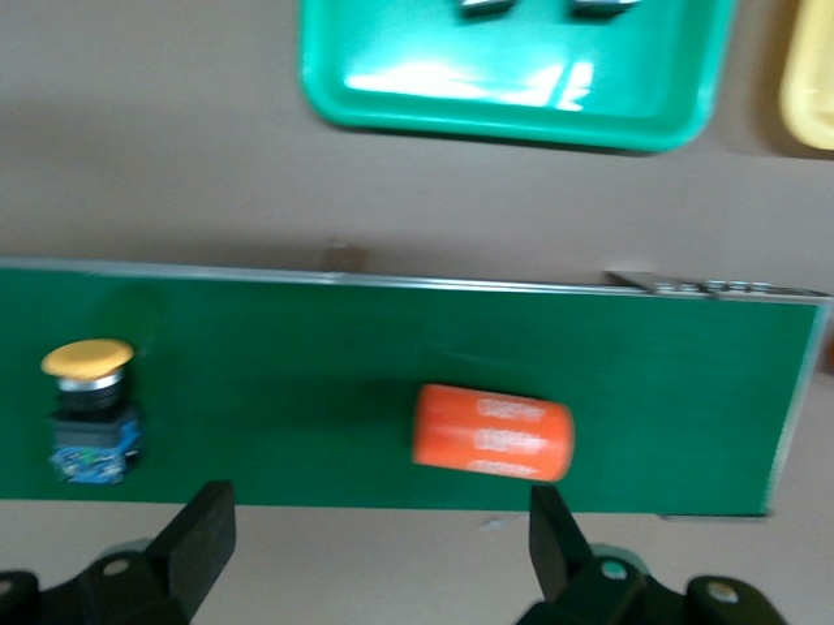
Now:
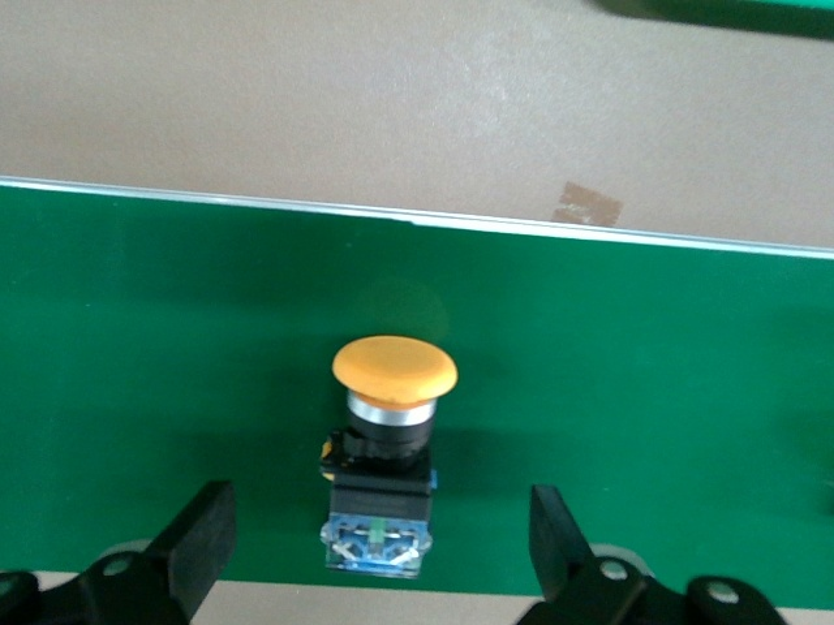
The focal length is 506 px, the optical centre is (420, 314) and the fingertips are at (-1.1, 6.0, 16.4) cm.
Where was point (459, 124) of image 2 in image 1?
[237, 197]
